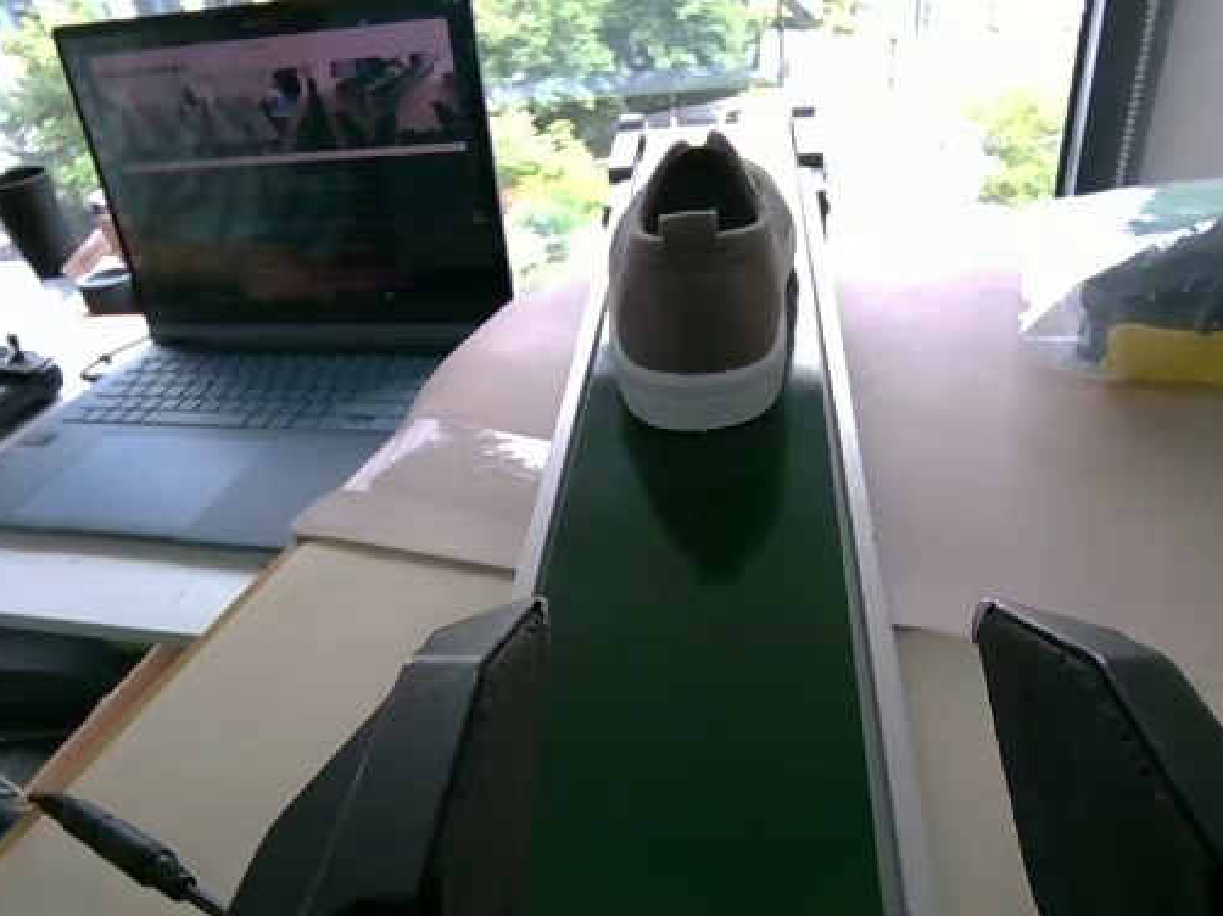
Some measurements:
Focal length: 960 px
The width of the grey shoe is 5.5 cm.
The camera sees the grey shoe at a depth of 27.9 cm.
The actual length of the grey shoe is close to 8.8 cm.
